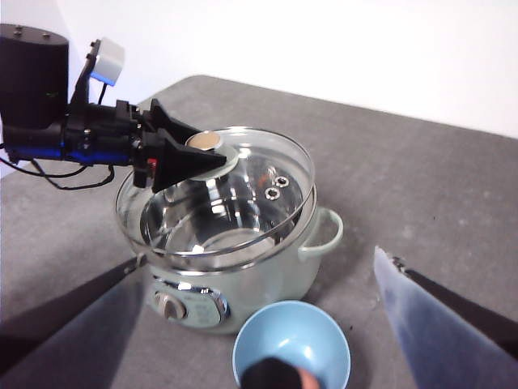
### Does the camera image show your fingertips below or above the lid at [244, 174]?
Below.

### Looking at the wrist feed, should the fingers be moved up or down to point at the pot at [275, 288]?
Down.

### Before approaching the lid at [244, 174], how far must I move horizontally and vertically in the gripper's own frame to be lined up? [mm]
Left: 30 mm, down: 91 mm.

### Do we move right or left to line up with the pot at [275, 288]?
Right.

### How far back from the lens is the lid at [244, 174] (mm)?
521 mm.

